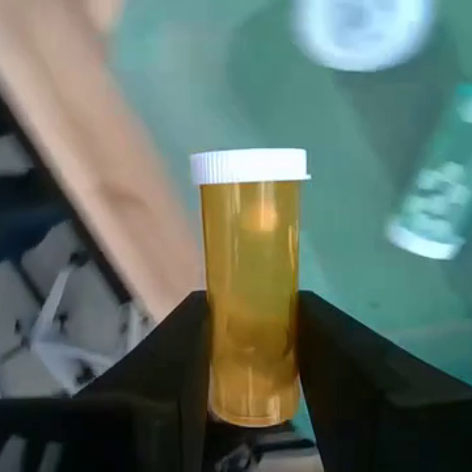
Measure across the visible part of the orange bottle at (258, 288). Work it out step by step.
Actual span ~ 6.0 cm
Edge pixels: (248, 149), (268, 425)
Span in the image = sqrt((268 - 248)**2 + (425 - 149)**2) = 277 px
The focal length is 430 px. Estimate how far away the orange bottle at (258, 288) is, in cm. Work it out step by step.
Depth = focal length * actual span / span in the image = 430 * 6.0 / 277 = 9.3 cm
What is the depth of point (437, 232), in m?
0.187
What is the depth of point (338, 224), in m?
0.209
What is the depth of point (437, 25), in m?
0.160
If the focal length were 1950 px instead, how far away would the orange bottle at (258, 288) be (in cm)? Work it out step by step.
Depth = focal length * actual span / span in the image = 1950 * 6.0 / 277 = 42.2 cm
